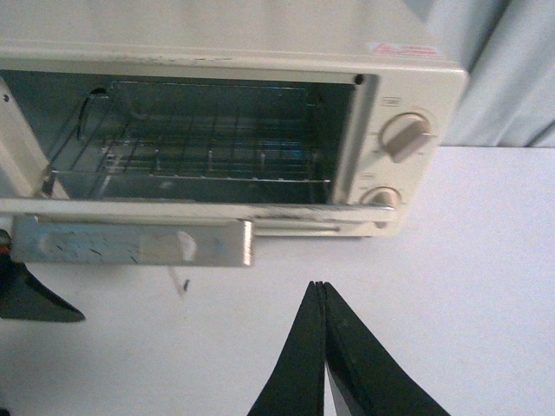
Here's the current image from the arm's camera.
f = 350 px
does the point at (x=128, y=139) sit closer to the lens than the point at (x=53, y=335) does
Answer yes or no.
no
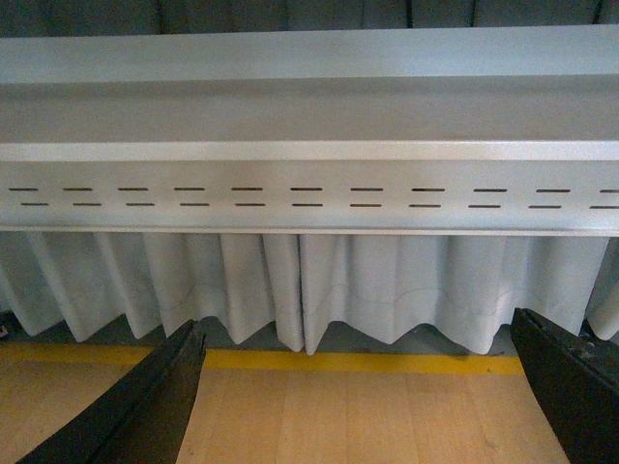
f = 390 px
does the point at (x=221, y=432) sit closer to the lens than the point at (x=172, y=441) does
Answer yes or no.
no
